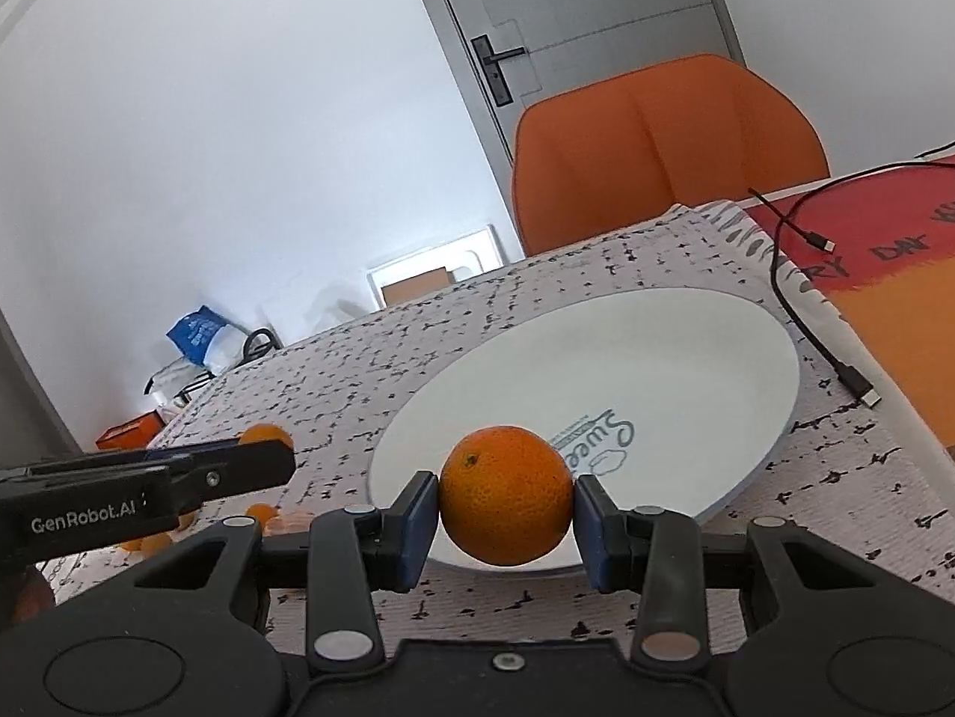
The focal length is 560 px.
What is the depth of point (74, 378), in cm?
218.3
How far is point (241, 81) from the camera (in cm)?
160.4
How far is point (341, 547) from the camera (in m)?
0.080
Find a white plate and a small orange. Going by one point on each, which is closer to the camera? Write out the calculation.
White plate: at (661, 392), depth ≈ 27.9 cm
Small orange: at (502, 483), depth ≈ 12.4 cm
Comparison: 12.4 < 27.9
Answer: small orange
